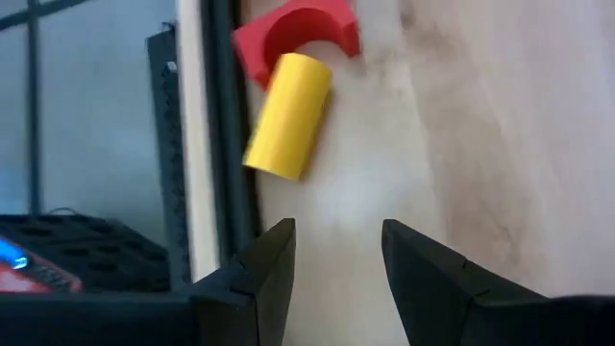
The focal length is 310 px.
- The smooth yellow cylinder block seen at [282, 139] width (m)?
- 0.030 m
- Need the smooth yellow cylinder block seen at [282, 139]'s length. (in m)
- 0.060 m
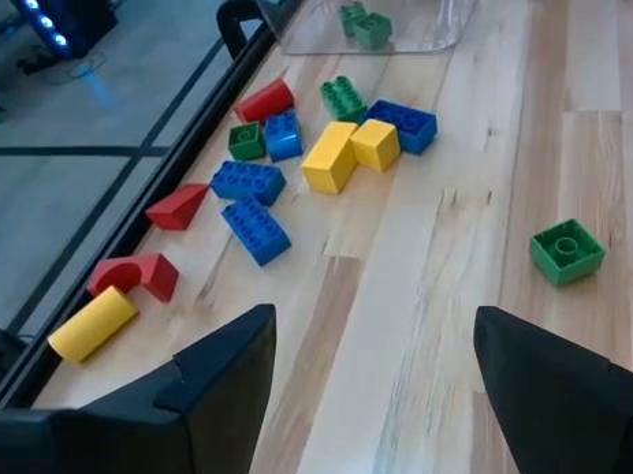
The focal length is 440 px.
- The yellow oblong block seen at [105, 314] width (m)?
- 0.030 m
